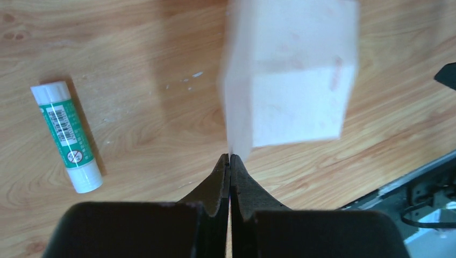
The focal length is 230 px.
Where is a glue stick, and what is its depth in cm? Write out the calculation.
Pixel: (51, 93)
Edges: (47, 84), (93, 189)
Size in pixels = √((93 - 47)² + (189 - 84)²) = 115 px
Real size ≈ 8.1 cm
Distance = focal length × real size / size in pixels = 230 × 8.1 / 115 = 16.2 cm
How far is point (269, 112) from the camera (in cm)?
22.4
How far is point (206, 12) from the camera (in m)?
0.182
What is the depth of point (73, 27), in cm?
15.8
